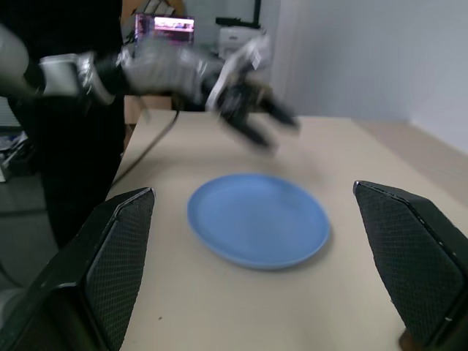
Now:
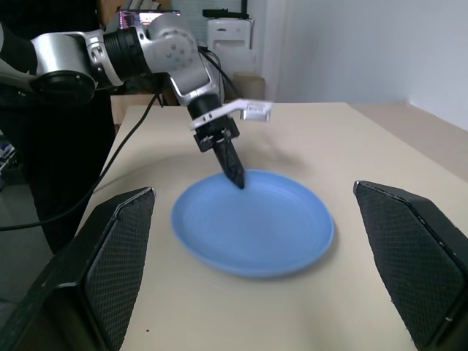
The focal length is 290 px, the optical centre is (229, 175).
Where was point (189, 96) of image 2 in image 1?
moved
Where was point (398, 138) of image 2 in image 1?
[396, 153]
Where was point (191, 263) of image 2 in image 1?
[201, 252]
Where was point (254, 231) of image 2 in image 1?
[257, 228]
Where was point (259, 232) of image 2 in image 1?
[263, 229]
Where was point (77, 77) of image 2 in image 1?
moved
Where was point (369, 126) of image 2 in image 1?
[370, 140]
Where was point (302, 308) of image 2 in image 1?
[298, 296]
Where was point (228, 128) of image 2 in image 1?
moved
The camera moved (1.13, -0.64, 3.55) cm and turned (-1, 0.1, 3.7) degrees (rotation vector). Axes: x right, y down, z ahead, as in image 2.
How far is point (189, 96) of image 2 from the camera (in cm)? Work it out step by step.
Match in image 1: it moved, so can't triangulate
Depth ≈ 39.6 cm
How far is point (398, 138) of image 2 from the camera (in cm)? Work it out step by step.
Match in image 1: (396, 153)
Lens distortion: small
With the camera's turn undone = (396, 153) rotated by (1, -0.1, -3.7) degrees = (394, 137)
Shift in x = 394 - 398 = -4 px, too small to triangulate
Depth ≈ 61.0 cm
